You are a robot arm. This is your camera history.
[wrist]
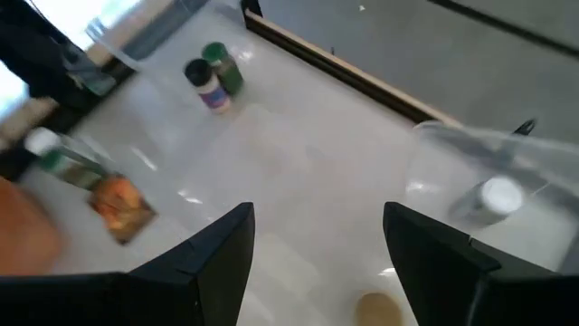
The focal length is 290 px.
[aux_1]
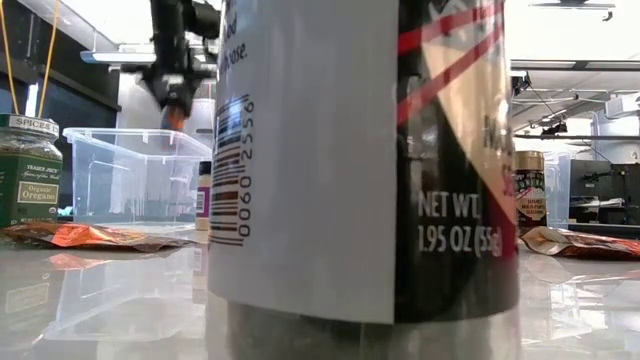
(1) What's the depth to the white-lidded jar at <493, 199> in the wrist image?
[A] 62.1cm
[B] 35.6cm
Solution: B
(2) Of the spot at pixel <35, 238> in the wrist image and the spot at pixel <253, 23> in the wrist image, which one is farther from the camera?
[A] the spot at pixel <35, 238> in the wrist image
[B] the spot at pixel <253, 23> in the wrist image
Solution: B
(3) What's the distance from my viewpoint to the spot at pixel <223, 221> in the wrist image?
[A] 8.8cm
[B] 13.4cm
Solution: A
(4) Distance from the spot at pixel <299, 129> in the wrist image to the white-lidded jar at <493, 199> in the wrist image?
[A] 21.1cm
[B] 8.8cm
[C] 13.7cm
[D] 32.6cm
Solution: D
